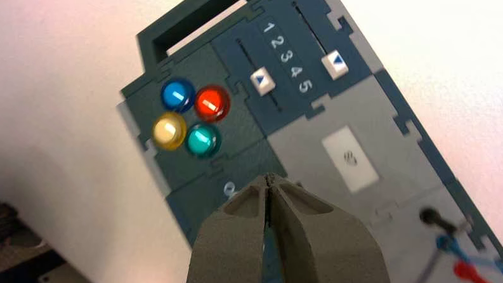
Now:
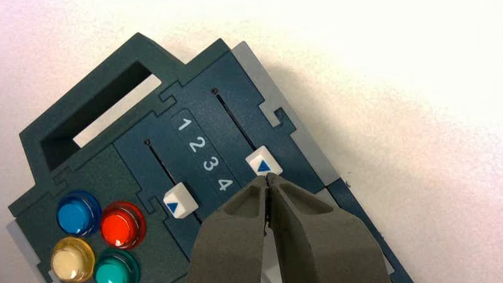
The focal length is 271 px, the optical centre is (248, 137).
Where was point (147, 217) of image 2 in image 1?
[232, 97]
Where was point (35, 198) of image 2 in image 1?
[143, 83]
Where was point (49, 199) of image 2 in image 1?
[154, 84]
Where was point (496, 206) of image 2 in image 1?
out of view
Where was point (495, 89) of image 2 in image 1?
out of view
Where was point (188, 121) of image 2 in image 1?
[271, 25]
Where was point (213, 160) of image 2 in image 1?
[289, 53]
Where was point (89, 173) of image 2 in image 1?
[189, 64]
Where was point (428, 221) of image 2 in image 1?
[446, 142]
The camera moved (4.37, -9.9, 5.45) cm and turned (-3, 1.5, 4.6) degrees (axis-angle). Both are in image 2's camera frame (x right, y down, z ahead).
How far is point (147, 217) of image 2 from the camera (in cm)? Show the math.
Same point in image 1: (232, 97)
Lens distortion: small
Corrected for the turn = (232, 97) rotated by (3, -1.5, -4.6) degrees = (221, 84)
Parallax in y = 84 - 217 = -133 px
Pixels from centre = 84 - 137 = -53 px
Depth = (focal length · move down - pixels from centre · move ahead) / parallax = (271 · (-9.9) - (-53) · 5.45) / (-133) = (-2682.9 - (-288.85)) / (-133) = -2394.05 / (-133) = 18.0 cm
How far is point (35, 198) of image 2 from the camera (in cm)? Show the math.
Same point in image 1: (143, 83)
Lens distortion: small
Corrected for the turn = (143, 83) rotated by (3, -1.5, -4.6) degrees = (129, 77)
Parallax in y = 77 - 198 = -121 px
Pixels from centre = 77 - 137 = -60 px
Depth = (focal length · move down - pixels from centre · move ahead) / parallax = (271 · (-9.9) - (-60) · 5.45) / (-121) = (-2682.9 - (-327)) / (-121) = -2355.9 / (-121) = 19.5 cm
